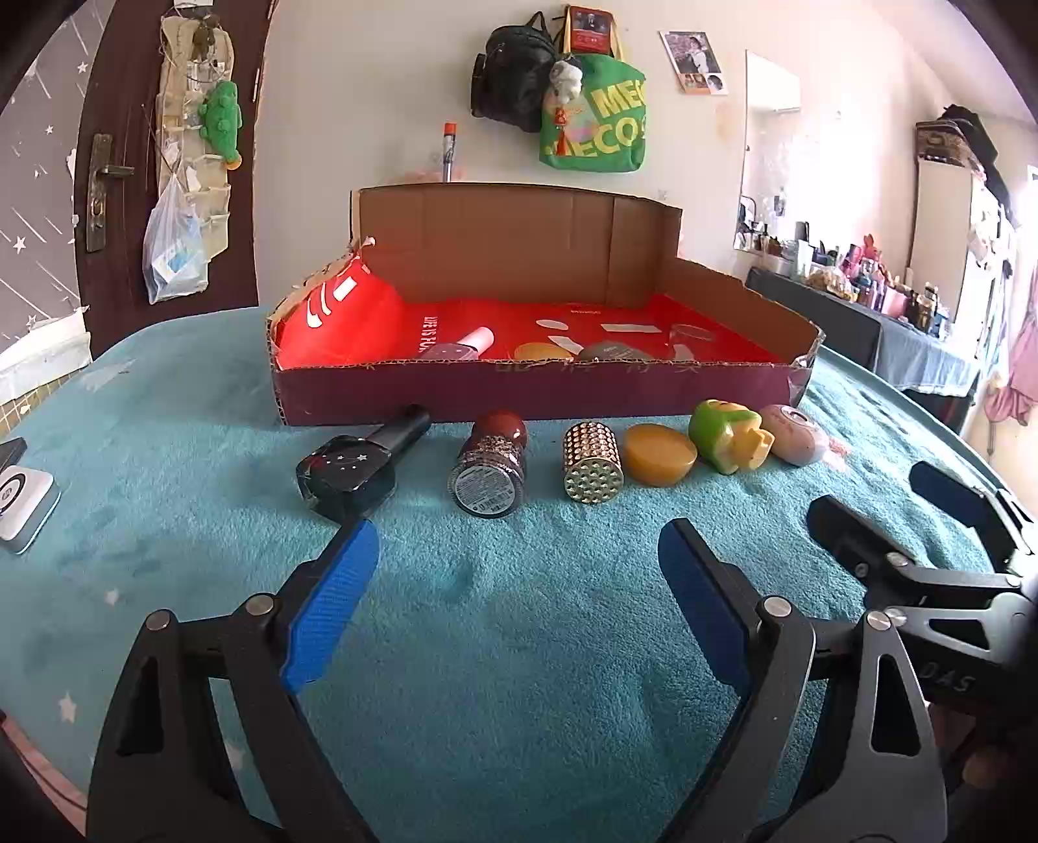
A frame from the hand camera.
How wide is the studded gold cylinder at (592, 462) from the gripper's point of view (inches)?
About 1.0 in.
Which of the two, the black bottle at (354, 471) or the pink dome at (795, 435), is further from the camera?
The pink dome.
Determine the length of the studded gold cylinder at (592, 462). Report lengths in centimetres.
About 3.7 cm.
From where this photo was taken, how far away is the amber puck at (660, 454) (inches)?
About 6.9 in.
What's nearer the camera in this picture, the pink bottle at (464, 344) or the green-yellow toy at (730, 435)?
The green-yellow toy.
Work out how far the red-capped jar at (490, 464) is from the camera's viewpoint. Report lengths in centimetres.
About 15.1 cm.
